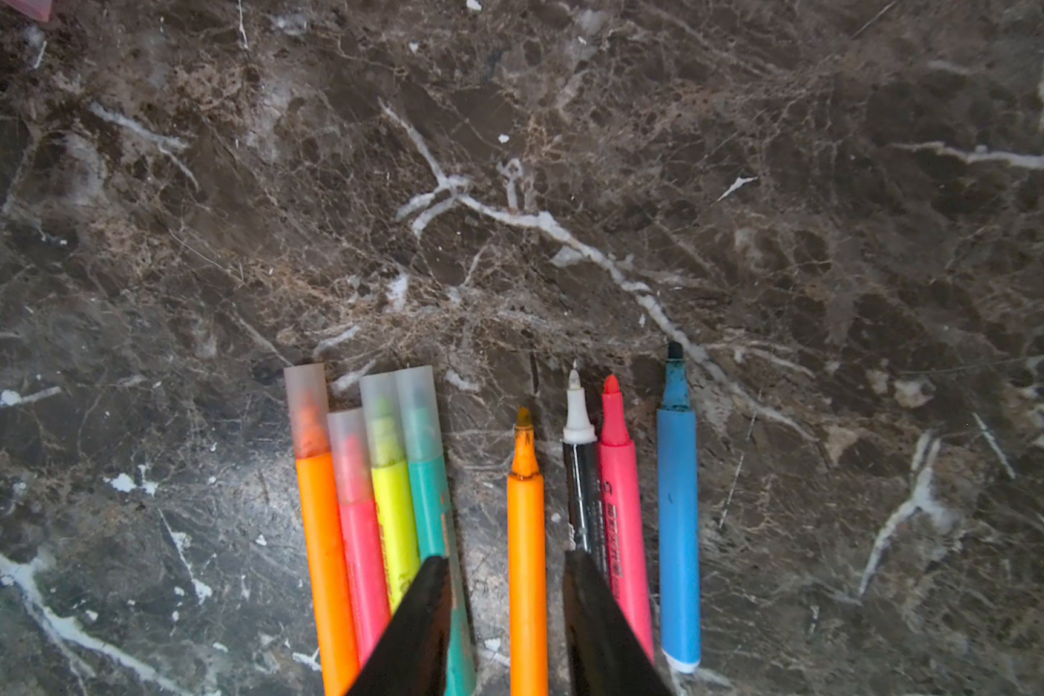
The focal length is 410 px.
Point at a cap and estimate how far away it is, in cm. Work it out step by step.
Position in the image: (308, 403)
Edges: (302, 365), (315, 456)
Span in pixels = √((315 - 302)² + (456 - 365)²) = 92 px
Actual span ≈ 3.6 cm
Depth = focal length × actual span / span in pixels = 410 × 3.6 / 92 = 16.0 cm
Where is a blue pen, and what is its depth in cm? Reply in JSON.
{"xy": [675, 416], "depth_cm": 16.2}
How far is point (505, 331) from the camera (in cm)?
17.7
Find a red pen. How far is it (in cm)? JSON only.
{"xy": [618, 451], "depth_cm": 16.3}
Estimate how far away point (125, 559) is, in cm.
18.2
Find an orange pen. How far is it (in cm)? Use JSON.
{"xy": [526, 481], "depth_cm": 16.4}
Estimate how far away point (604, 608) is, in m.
0.074
